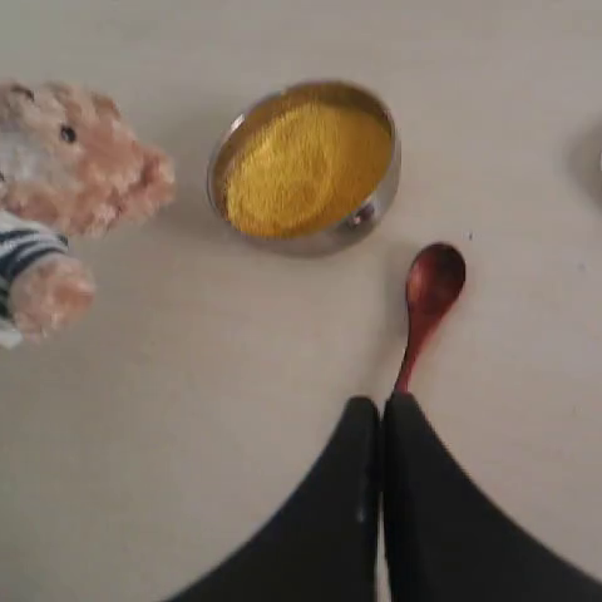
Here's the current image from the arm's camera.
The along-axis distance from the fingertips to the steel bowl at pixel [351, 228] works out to 28.7 centimetres.
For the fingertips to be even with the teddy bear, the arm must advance 29.9 centimetres.
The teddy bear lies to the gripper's left.
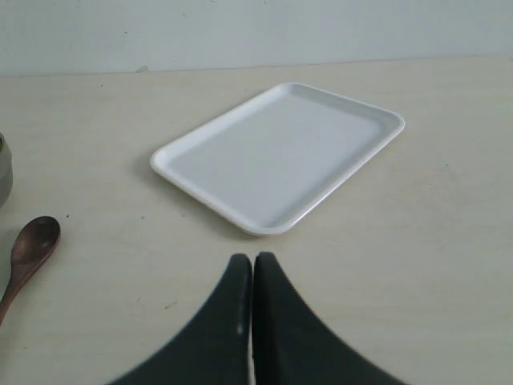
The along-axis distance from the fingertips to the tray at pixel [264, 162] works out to 31.0 centimetres.
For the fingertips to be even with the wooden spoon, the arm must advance 20.8 centimetres.
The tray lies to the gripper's right.
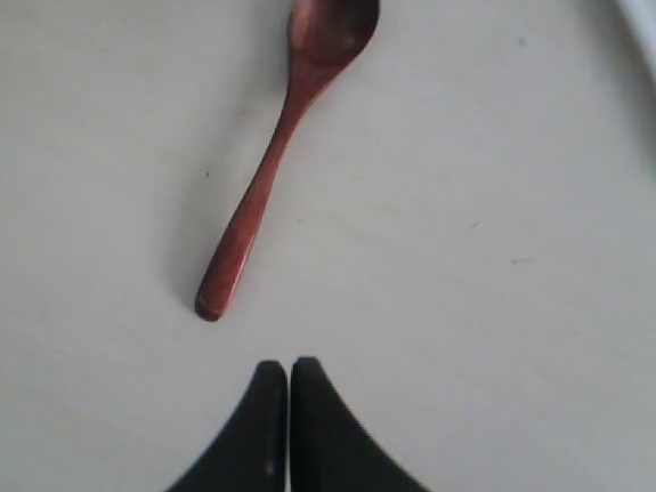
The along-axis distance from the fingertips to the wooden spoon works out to 18.4 centimetres.
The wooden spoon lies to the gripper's right.
